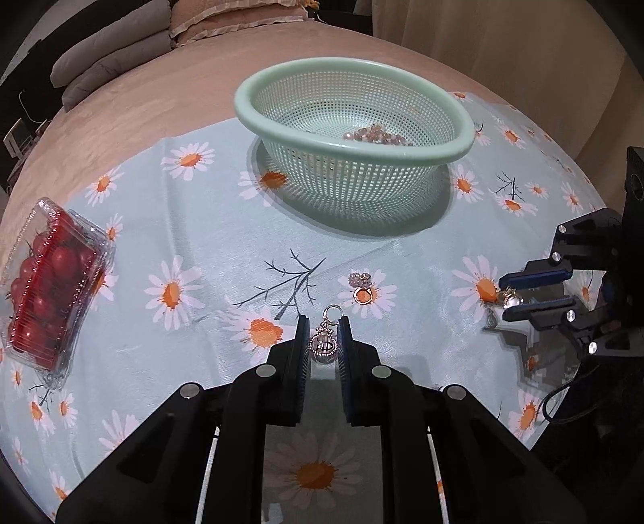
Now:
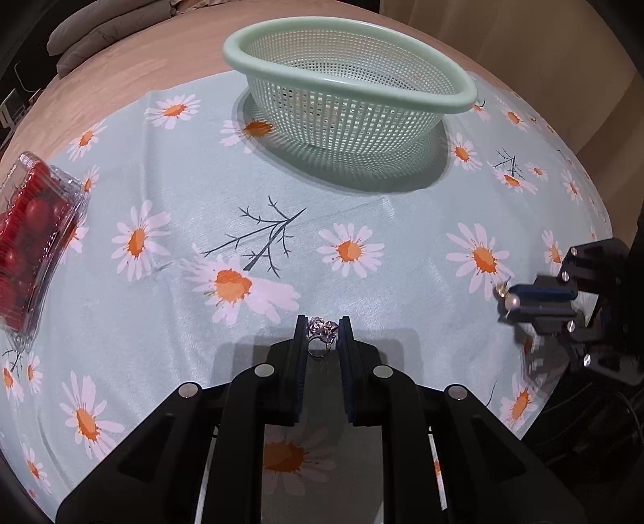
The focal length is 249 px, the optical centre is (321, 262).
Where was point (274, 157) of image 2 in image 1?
[292, 210]
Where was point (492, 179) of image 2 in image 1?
[494, 207]
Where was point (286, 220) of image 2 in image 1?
[308, 271]
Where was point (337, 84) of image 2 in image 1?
[345, 149]
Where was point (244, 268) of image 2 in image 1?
[275, 317]
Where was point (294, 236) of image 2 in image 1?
[317, 284]
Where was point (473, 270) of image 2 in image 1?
[476, 302]
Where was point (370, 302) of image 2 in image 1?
[386, 340]
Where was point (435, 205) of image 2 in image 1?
[441, 243]
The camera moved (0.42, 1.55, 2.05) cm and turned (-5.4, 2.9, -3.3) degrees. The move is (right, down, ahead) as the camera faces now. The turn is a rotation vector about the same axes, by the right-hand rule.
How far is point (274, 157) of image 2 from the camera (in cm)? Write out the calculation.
Same point in image 1: (292, 210)
Lens distortion: too large to triangulate
Depth by eye ≈ 17.0 cm
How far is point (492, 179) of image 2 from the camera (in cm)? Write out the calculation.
Same point in image 1: (494, 207)
Lens distortion: too large to triangulate
Depth by eye ≈ 20.6 cm
